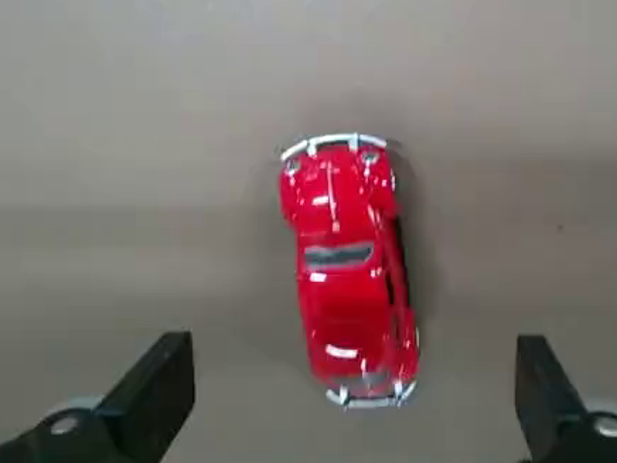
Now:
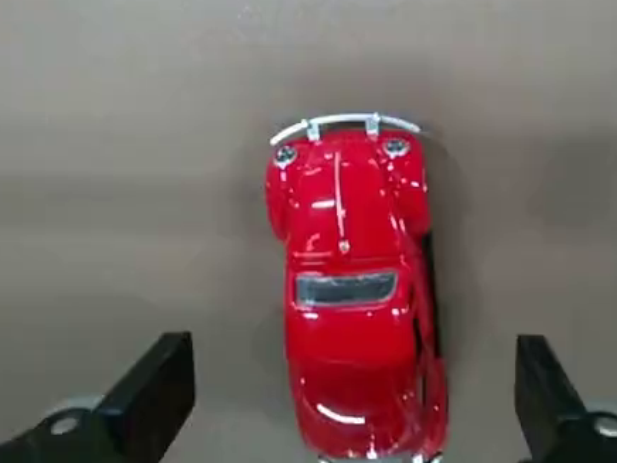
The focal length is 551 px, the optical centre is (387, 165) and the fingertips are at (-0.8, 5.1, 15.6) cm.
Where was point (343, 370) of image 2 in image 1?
[337, 314]
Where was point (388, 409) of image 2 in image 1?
[371, 342]
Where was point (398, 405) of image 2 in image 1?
[378, 339]
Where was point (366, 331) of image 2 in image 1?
[352, 285]
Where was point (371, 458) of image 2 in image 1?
[361, 379]
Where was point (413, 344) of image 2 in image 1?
[387, 295]
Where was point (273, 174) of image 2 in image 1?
[285, 180]
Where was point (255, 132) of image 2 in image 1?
[262, 152]
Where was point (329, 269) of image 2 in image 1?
[325, 244]
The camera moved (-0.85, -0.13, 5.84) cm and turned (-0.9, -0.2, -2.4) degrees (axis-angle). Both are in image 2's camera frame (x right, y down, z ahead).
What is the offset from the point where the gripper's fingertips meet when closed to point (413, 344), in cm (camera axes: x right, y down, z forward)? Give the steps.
In image 1: (387, 295)
Lens distortion: small
Without the rotation = (387, 295) rotated by (0.9, 0.2, 2.4) degrees = (384, 286)
Shift in y = 286 - 344 = -58 px
Pixels from centre = 286 - 165 = 121 px
Depth = (focal length * move down - pixels from centre * move ahead) / shift = (551 * (-0.13) - 121 * 5.84) / (-58) = (-71.63 - 706.64) / (-58) = -778.27 / (-58) = 13.4 cm
Right of the camera = (x - centre x) * depth / focal length = (413 - 387) * 13.4 / 551 = 0.6 cm
Down from the camera = (y - centre y) * depth / focal length = (344 - 165) * 13.4 / 551 = 4.4 cm
Offset = (right, down, depth) - fingertips = (0.6, 4.4, 13.4) - (-0.8, 5.1, 15.6) = (1.4, -0.7, -2.2) cm
Between the fingers? yes
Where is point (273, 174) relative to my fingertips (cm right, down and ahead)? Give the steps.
In image 1: (285, 180)
Lens distortion: small, but there's too little parallax to triangulate reliably
Estimated depth ≈ 15.3 cm
Right of the camera = (x - centre x) * depth / focal length = (273 - 387) * 15.3 / 551 = -3.2 cm
Down from the camera = (y - centre y) * depth / focal length = (174 - 165) * 15.3 / 551 = 0.2 cm
Offset = (right, down, depth) - fingertips = (-3.2, 0.2, 15.3) - (-0.8, 5.1, 15.6) = (-2.4, -4.9, -0.3) cm
Between the fingers? no
